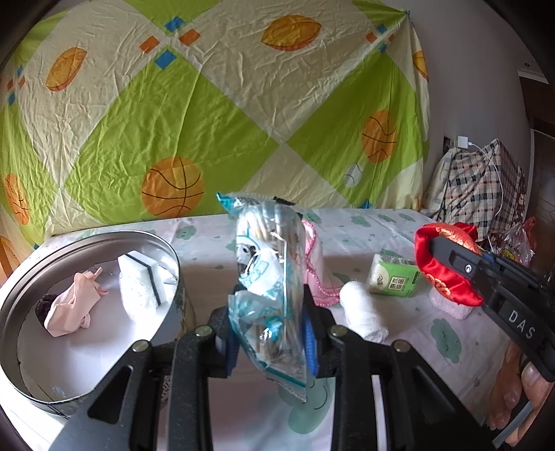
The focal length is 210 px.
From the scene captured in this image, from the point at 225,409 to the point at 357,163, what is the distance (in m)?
0.585

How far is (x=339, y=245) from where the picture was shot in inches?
14.58

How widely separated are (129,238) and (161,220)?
0.213m

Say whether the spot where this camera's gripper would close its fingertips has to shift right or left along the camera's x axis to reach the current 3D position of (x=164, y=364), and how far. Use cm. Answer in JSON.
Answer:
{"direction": "left", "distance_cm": 4.1}

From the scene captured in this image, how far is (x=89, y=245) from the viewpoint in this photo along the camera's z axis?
0.786 feet

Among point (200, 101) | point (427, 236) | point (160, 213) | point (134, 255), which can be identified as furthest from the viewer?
point (160, 213)

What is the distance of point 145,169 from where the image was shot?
0.380 meters

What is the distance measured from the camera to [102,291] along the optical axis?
212mm

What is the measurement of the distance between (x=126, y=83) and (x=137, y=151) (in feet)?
0.537

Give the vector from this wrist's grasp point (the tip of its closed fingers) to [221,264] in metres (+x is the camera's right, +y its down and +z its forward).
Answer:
(-0.076, 0.007, 0.184)

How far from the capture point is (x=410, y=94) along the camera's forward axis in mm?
431

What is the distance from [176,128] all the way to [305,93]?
0.291m

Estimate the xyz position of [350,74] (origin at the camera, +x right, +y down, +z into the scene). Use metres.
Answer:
(0.199, -0.408, 0.385)

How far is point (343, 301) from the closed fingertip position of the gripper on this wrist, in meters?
0.126

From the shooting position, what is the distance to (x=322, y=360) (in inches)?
2.66

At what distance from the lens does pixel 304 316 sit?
9.2 centimetres

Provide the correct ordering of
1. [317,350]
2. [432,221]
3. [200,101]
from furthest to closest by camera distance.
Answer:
[432,221] > [200,101] > [317,350]

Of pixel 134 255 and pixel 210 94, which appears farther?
pixel 210 94

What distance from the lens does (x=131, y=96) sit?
295 mm

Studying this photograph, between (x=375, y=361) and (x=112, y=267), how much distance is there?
34.5 cm

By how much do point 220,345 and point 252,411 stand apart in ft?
0.344

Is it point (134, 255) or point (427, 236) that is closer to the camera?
point (427, 236)

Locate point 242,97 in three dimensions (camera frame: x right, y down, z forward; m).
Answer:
(-0.059, -0.289, 0.367)

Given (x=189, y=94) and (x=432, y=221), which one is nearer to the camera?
(x=189, y=94)

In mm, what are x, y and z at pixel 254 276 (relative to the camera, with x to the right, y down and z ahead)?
(-8, 19, 100)

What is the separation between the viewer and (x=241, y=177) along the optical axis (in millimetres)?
464

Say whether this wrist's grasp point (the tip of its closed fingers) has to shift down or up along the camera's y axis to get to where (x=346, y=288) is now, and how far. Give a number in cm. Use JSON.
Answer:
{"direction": "down", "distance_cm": 2.3}
